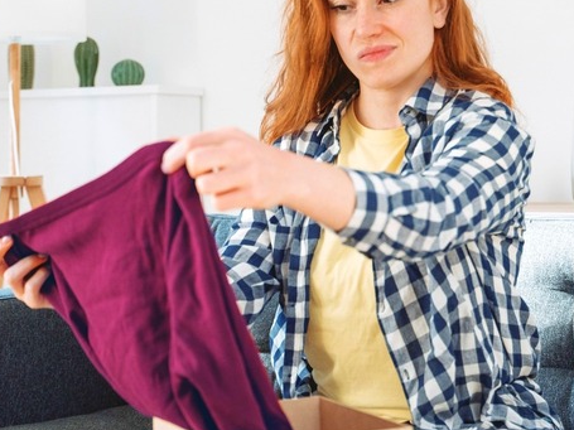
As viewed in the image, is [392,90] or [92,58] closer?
[392,90]

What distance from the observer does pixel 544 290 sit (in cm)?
228

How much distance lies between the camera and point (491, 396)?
1508 mm

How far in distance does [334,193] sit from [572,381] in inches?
48.1

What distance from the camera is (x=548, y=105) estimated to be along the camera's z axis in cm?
313

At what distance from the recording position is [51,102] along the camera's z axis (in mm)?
3927

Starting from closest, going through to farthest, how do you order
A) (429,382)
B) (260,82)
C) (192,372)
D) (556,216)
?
(192,372)
(429,382)
(556,216)
(260,82)

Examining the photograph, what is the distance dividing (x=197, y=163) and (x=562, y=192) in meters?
2.20

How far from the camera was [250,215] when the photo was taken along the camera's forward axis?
174 centimetres

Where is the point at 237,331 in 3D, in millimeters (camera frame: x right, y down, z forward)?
(-45, 106, 1105)

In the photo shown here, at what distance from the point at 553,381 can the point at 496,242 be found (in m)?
0.72

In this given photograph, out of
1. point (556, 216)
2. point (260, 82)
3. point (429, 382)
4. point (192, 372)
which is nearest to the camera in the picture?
point (192, 372)

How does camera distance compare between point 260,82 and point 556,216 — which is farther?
point 260,82

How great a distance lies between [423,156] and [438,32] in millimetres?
221

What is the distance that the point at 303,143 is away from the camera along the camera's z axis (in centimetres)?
175

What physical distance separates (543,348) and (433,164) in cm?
96

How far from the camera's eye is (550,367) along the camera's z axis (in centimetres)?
225

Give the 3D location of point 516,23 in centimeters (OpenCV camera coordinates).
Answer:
(59, -50, 317)

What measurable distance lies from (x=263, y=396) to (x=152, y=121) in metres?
2.62

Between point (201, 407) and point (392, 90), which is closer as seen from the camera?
point (201, 407)

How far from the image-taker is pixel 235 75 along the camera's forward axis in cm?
373

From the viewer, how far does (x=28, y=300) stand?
4.41 ft

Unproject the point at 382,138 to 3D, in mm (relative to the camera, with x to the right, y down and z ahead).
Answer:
(133, -107, 1687)
